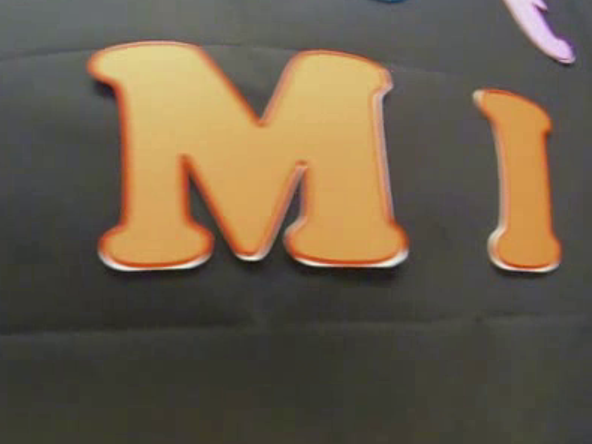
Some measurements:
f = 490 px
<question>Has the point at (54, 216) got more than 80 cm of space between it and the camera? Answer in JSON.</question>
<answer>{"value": false}</answer>
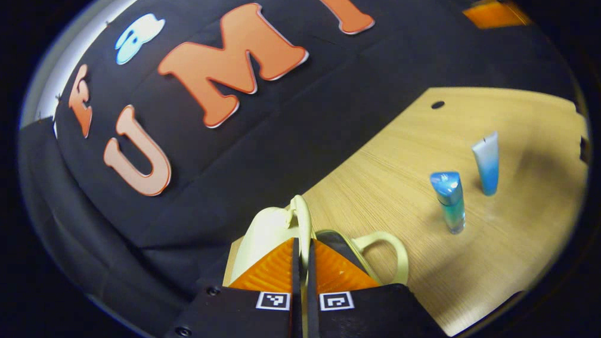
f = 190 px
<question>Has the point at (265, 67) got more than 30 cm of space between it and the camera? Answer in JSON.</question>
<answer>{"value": true}</answer>
